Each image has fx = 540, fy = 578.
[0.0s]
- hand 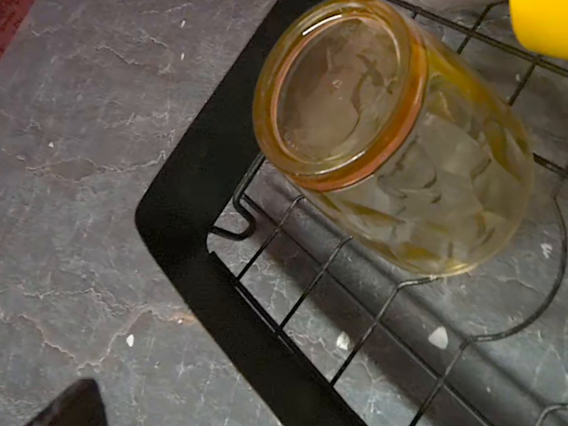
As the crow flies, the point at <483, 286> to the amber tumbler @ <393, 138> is 11 centimeters.
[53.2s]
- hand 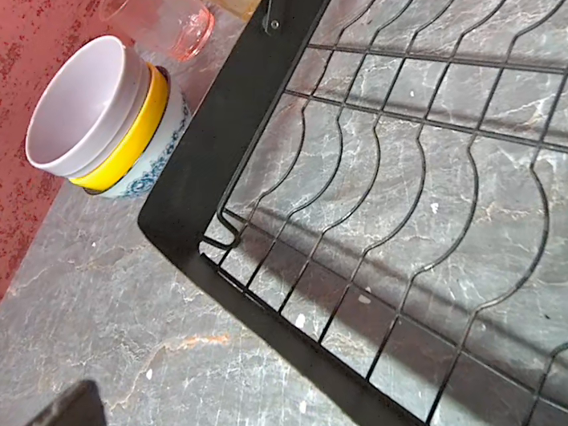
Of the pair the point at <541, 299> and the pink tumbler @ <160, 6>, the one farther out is the pink tumbler @ <160, 6>.
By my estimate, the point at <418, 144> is 29 centimeters from the camera.
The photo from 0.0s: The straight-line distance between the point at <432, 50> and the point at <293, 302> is 17 centimeters.
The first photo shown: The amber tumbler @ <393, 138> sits 15 centimeters from the camera.
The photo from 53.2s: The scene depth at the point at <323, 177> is 35 centimeters.
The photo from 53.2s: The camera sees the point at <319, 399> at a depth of 31 centimeters.
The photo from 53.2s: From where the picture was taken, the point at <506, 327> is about 24 centimeters away.
